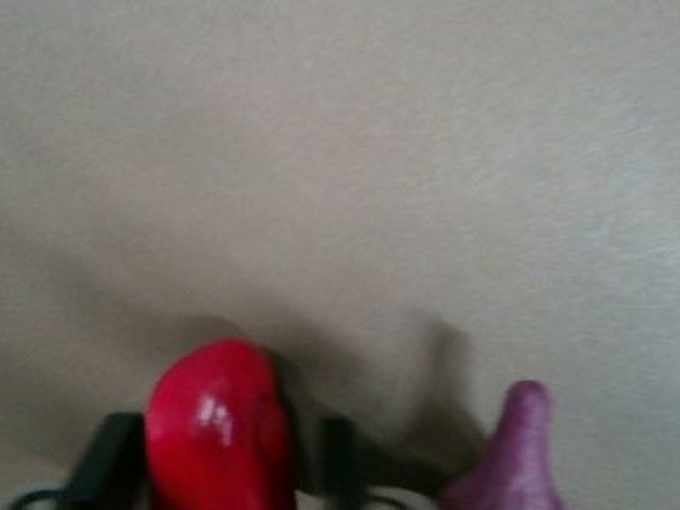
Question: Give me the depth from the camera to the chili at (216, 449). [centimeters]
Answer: 12.1

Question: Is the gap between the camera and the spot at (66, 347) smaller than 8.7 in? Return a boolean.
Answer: True

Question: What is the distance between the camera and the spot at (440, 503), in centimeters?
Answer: 14.9

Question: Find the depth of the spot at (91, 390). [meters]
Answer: 0.146

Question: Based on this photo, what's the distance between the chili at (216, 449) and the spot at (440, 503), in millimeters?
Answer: 55

